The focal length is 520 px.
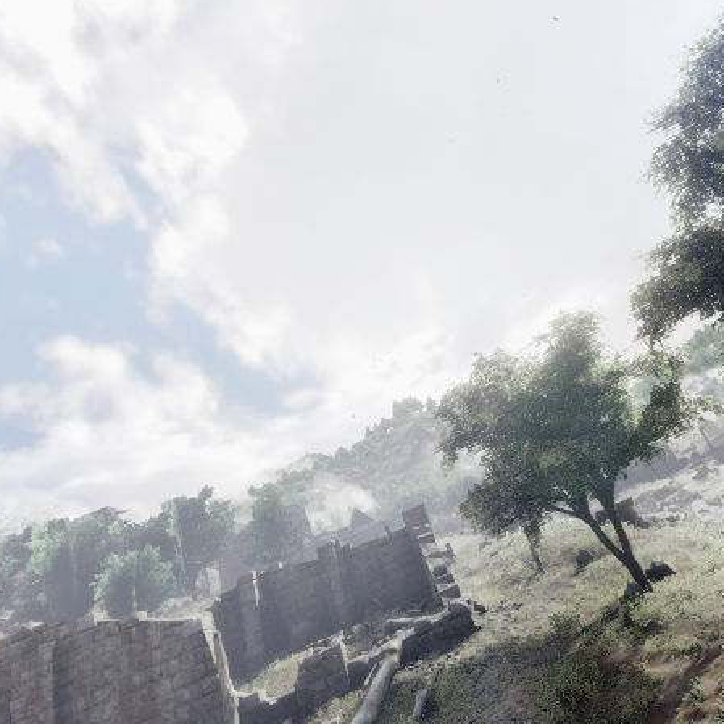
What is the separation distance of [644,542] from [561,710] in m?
15.3

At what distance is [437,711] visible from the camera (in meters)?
15.0

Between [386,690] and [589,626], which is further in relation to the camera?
[386,690]

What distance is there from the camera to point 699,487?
6287 cm

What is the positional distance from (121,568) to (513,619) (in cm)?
3998

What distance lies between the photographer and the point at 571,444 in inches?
621

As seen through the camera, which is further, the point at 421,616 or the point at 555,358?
the point at 421,616

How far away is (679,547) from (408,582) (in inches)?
537

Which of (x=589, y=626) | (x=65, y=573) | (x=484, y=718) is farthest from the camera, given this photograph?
(x=65, y=573)

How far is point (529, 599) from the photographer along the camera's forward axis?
69.2 ft

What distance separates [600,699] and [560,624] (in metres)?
4.63

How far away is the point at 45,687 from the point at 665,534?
25.1 metres

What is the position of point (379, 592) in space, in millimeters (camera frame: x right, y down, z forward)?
(1222, 11933, 28996)

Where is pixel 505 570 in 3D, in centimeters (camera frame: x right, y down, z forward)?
(824, 1141, 2965)

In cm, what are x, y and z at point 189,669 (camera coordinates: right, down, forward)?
(-572, 1044, 2013)

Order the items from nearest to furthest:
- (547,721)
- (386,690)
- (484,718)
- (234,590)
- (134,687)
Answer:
1. (547,721)
2. (484,718)
3. (386,690)
4. (134,687)
5. (234,590)

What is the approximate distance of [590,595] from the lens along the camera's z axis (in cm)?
1900

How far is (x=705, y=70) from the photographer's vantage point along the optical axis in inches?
419

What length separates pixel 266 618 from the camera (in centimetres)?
2890

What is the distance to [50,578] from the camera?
6019 cm

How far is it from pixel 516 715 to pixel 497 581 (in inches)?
673

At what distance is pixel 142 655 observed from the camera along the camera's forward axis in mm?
20455

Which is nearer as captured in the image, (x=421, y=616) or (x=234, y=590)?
(x=421, y=616)
